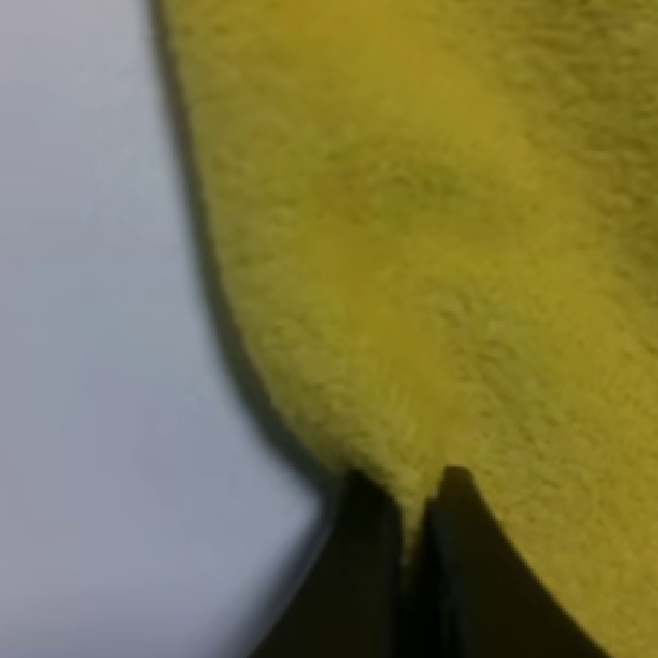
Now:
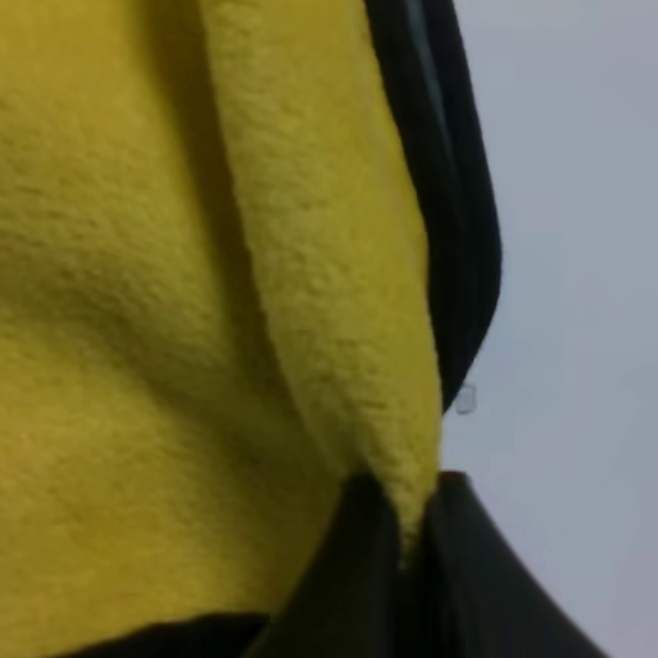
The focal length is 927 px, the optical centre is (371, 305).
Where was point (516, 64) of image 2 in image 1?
out of view
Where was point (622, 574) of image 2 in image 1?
out of view
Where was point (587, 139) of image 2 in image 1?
out of view
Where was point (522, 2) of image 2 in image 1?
out of view
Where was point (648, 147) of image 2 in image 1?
out of view
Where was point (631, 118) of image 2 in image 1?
out of view
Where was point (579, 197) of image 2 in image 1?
out of view
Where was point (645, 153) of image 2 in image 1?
out of view
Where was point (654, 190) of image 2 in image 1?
out of view
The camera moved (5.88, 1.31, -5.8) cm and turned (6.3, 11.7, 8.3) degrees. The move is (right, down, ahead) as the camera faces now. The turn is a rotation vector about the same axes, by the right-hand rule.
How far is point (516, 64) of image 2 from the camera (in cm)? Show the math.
In image 1: out of view, so can't triangulate
Estimated depth ≈ 18.7 cm
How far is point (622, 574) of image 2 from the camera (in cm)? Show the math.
In image 1: out of view, so can't triangulate
Estimated depth ≈ 20.0 cm
